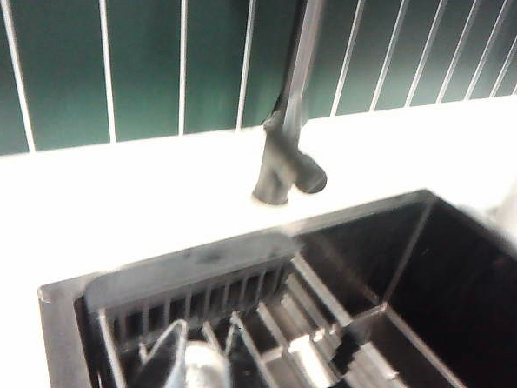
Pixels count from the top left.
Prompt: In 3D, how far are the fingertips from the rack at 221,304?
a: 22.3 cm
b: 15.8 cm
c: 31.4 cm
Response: c: 31.4 cm

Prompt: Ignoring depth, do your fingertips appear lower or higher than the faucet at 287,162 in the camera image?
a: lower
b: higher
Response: a: lower

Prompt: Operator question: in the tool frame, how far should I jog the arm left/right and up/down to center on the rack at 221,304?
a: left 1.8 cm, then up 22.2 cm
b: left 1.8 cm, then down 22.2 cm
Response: b: left 1.8 cm, then down 22.2 cm

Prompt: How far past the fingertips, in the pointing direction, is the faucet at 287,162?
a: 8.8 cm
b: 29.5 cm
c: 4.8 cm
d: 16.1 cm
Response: b: 29.5 cm

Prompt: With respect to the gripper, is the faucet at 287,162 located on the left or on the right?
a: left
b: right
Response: b: right

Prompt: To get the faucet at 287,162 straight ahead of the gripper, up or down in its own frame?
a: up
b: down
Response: b: down

